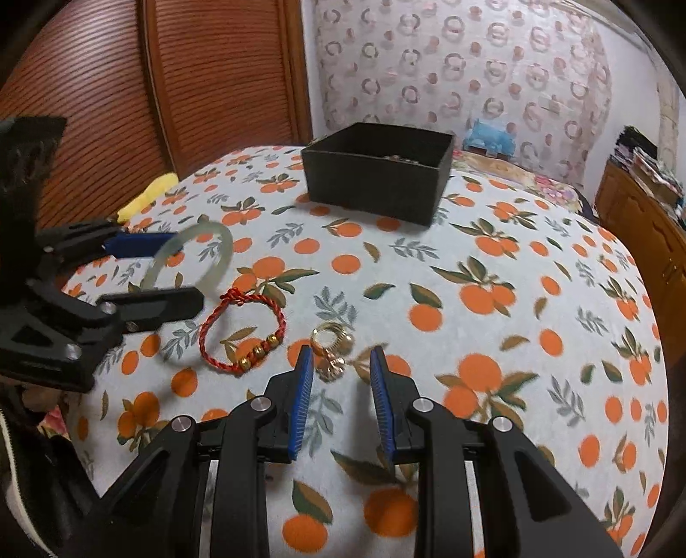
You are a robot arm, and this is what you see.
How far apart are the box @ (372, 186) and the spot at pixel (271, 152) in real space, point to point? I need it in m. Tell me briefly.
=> Looks like 0.274 m.
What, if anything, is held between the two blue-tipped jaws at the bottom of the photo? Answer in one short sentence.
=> The two blue-tipped jaws are open and hold nothing.
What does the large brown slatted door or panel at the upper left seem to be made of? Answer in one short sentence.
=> It seems to be made of wood.
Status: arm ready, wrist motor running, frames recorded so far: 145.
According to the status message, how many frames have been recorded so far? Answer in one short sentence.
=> The status message says 145 frames have been recorded so far.
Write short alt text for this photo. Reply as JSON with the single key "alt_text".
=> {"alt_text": "Black gripper jaws over a table with an orange-patterned tablecloth, a red bracelet and an open black box."}
